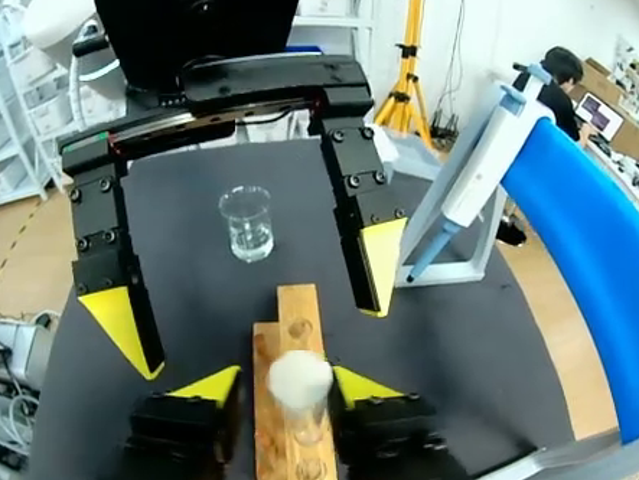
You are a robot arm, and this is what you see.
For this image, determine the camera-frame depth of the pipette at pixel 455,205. The camera is 22.7 centimetres from the pipette at pixel 455,205.
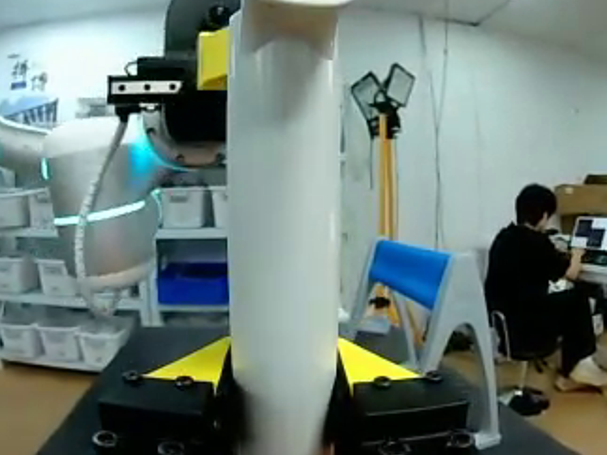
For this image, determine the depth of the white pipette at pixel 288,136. The camera is 7.2 centimetres from the white pipette at pixel 288,136.
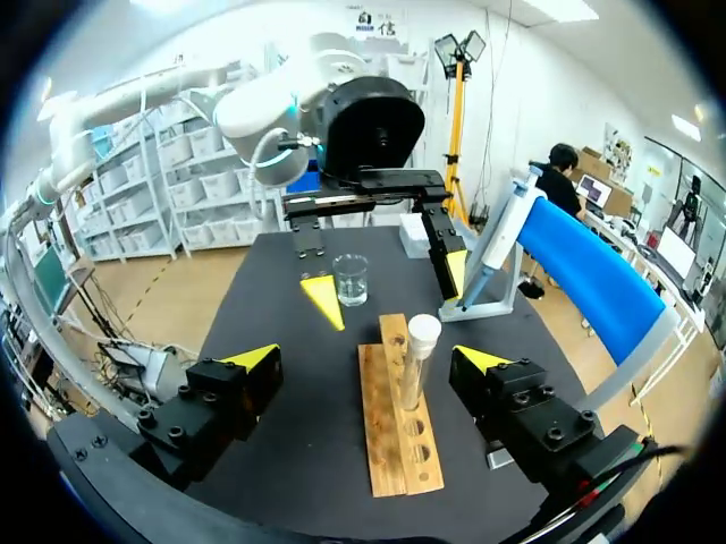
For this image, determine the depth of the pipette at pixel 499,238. The camera is 27.1 centimetres from the pipette at pixel 499,238.
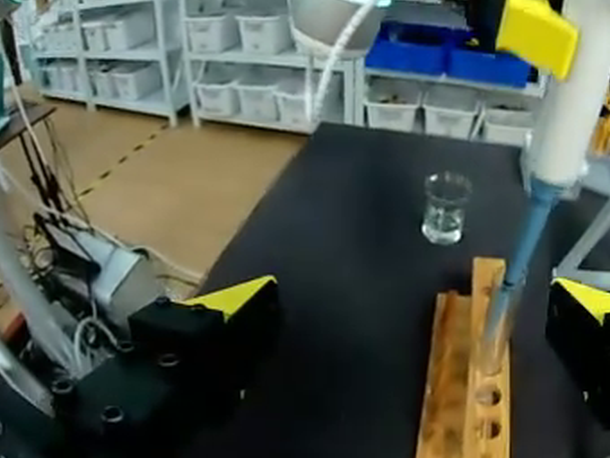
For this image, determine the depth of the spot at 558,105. The camera is 12.1 centimetres from the spot at 558,105.
